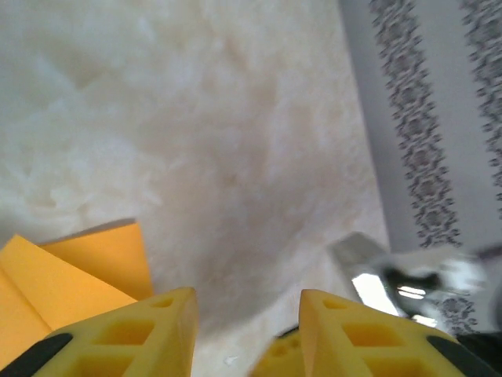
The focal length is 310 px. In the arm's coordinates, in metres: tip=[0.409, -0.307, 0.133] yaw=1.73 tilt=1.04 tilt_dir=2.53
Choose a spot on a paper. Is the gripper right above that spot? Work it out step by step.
Paper: pixel (78, 275)
Going straight down, the gripper lands at: (89, 282)
Error right in the image ≈ -0.005 m
Error up in the image ≈ 0.005 m
Image right, in the arm's axes = (cos(yaw), sin(yaw)) = (cos(1.73), sin(1.73)) = (-0.159, 0.987)
Image up, in the arm's axes = (-sin(yaw), cos(yaw)) = (-0.987, -0.159)
Move = error right × image right + error up × image up = -0.005 × (-0.159, 0.987) + 0.005 × (-0.987, -0.159) = (-0.004, -0.006) m
New position = tip + move = (0.409, -0.307) + (-0.004, -0.006) = (0.405, -0.313) m
Length of the move = √((-0.004)² + (-0.006)²) = 0.007 m
Lined up (within 0.02 m)? 0.007 < 0.02, so yes
